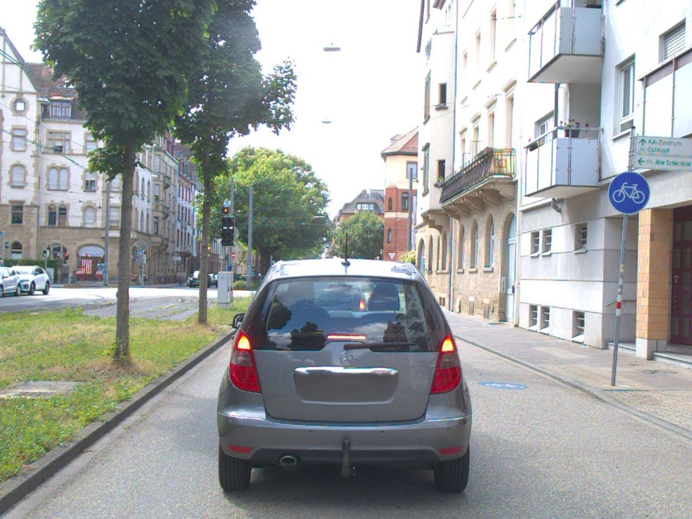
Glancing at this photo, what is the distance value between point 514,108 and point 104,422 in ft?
73.1

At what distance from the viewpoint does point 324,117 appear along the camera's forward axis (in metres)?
44.8

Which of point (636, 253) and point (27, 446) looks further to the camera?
point (636, 253)

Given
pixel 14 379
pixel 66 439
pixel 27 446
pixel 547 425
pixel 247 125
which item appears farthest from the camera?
pixel 247 125

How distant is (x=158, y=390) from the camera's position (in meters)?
10.7

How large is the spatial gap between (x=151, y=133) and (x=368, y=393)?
739cm

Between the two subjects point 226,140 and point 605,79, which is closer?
point 605,79

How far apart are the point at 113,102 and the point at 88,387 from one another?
3597 mm

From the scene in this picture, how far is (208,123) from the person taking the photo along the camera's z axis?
796 inches

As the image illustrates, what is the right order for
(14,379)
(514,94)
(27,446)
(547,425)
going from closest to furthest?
1. (27,446)
2. (547,425)
3. (14,379)
4. (514,94)

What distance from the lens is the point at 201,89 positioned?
20064 millimetres

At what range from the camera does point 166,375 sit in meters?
11.9

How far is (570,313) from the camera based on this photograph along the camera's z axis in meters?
21.4

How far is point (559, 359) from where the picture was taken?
16.5m

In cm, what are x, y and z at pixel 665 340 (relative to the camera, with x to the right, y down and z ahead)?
(717, 174, 1906)

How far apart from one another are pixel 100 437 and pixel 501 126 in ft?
80.0

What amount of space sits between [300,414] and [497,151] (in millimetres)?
23249

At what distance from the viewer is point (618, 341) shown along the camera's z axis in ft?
62.4

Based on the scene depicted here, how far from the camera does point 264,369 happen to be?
5539 mm

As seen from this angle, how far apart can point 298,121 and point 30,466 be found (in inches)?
605

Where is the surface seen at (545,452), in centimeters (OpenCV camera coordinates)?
(178, 164, 756)

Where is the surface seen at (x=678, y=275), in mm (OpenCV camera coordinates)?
(7390, 330, 18893)
